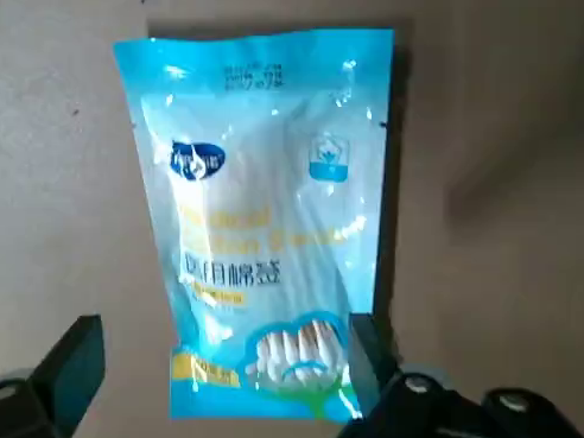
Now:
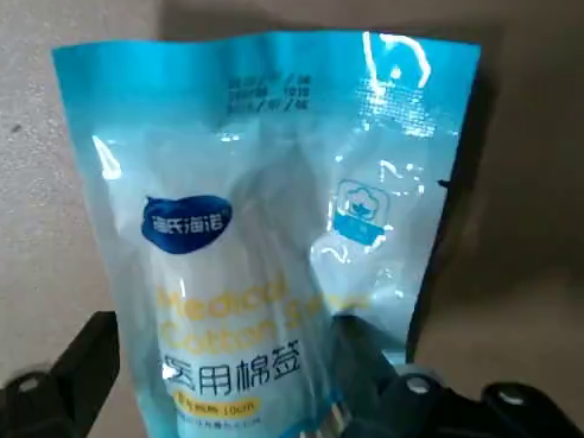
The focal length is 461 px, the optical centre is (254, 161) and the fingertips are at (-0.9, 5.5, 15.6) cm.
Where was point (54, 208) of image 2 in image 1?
[102, 169]
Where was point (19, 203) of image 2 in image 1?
[77, 166]
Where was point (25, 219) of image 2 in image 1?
[81, 178]
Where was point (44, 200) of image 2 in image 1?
[95, 163]
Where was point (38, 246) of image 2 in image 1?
[90, 198]
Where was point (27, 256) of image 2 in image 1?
[82, 207]
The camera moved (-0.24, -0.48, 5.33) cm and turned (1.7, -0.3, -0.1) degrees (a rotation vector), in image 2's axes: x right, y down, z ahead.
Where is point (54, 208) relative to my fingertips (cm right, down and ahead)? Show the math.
Same point in image 1: (102, 169)
Lens distortion: small
Without the rotation = (102, 169) rotated by (-1.7, 0.3, 0.1) degrees = (105, 182)
Disparity in x = 105 - 54 = 51 px
Pixels from centre = 105 - 254 = -149 px
Depth = (focal length * move right - pixels from centre * move ahead) / disparity = (461 * (-0.24) - (-149) * 5.33) / 51 = (-110.64 - (-794.17)) / 51 = 683.53 / 51 = 13.4 cm
Right of the camera = (x - centre x) * depth / focal length = (54 - 254) * 13.4 / 461 = -5.8 cm
Down from the camera = (y - centre y) * depth / focal length = (208 - 161) * 13.4 / 461 = 1.4 cm
Offset = (right, down, depth) - fingertips = (-5.8, 1.4, 13.4) - (-0.9, 5.5, 15.6) = (-4.9, -4.1, -2.2) cm
If I closed now, would that point be between the fingertips? no
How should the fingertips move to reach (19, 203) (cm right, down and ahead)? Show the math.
Same point in image 1: (77, 166)
Lens distortion: small
Without the rotation = (77, 166) rotated by (-1.7, 0.3, 0.1) degrees = (80, 179)
Disparity in x = 80 - 19 = 61 px
Pixels from centre = 80 - 254 = -174 px
Depth = (focal length * move right - pixels from centre * move ahead) / disparity = (461 * (-0.24) - (-174) * 5.33) / 61 = (-110.64 - (-927.42)) / 61 = 816.78 / 61 = 13.4 cm
Right of the camera = (x - centre x) * depth / focal length = (19 - 254) * 13.4 / 461 = -6.8 cm
Down from the camera = (y - centre y) * depth / focal length = (203 - 161) * 13.4 / 461 = 1.2 cm
Offset = (right, down, depth) - fingertips = (-6.8, 1.2, 13.4) - (-0.9, 5.5, 15.6) = (-5.9, -4.3, -2.2) cm
If I closed now, would that point be between the fingertips? no
